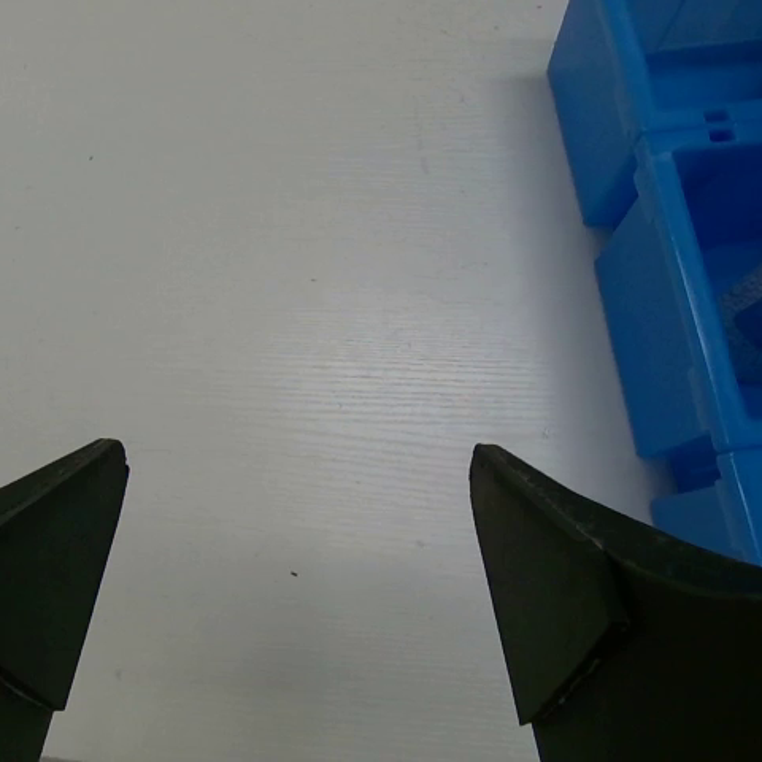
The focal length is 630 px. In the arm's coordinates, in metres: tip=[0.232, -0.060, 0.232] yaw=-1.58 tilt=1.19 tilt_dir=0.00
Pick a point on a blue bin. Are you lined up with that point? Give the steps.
Blue bin: at (718, 205)
Spot straight below the gripper: (322, 530)
Offset right in the picture ≈ 0.229 m
Offset up in the picture ≈ 0.175 m
Picture right, in the arm's axes = (cos(yaw), sin(yaw)) = (cos(-1.58), sin(-1.58)) = (-0.009, -1.000)
Picture up, in the arm's axes = (-sin(yaw), cos(yaw)) = (1.000, -0.009)
Move = offset right * picture right + offset up * picture up = 0.229 * (-0.009, -1.000) + 0.175 * (1.000, -0.009) = (0.173, -0.231) m
New position = tip + move = (0.232, -0.060) + (0.173, -0.231) = (0.405, -0.291) m
Distance to move = sqrt(0.173^2 + (-0.231)^2) = 0.289 m
Lined up (within 0.02 m)? 0.289 >= 0.02, so no
